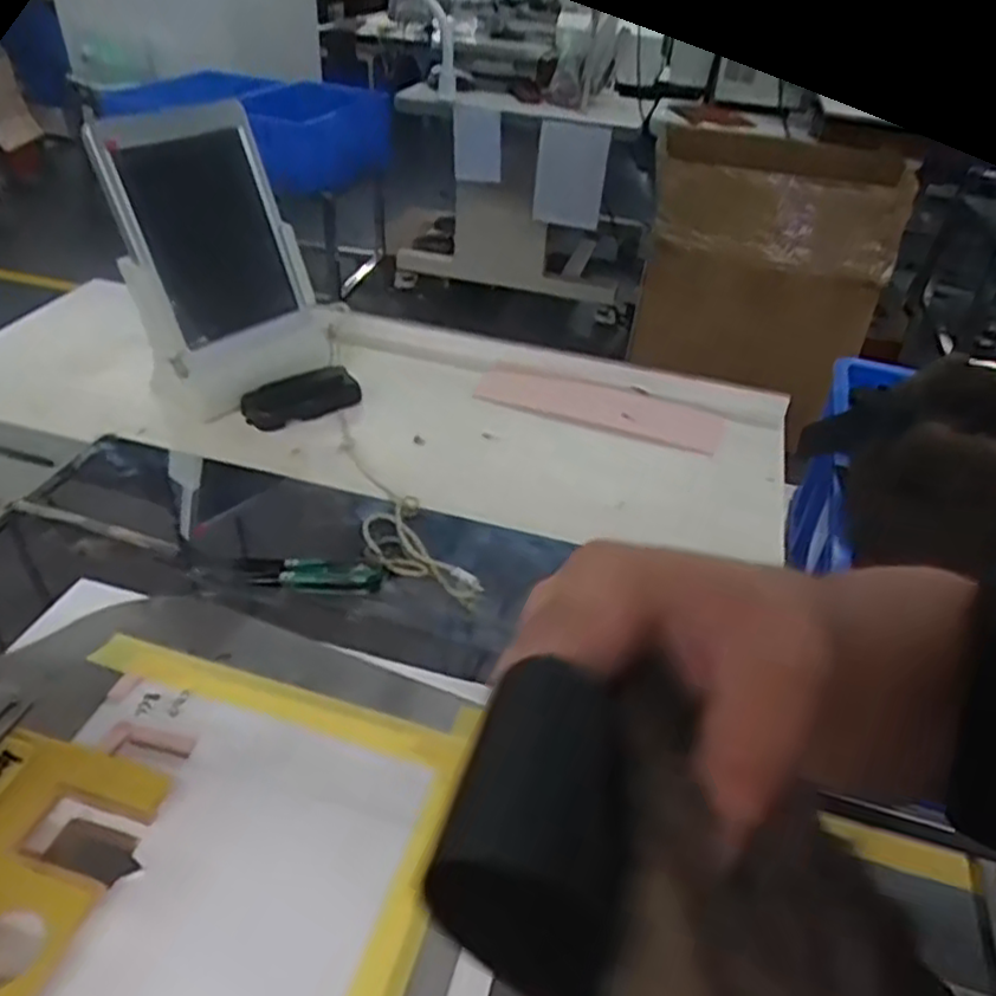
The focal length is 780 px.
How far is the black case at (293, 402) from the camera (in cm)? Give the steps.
Opposite edges: (242, 415), (358, 382)
True span ≈ 11.5 cm
Apparent span = √((358 − 242)² + (415 − 382)²) = 121 px
Depth = focal length × true span / apparent span = 780 × 11.5 / 121 = 74.1 cm
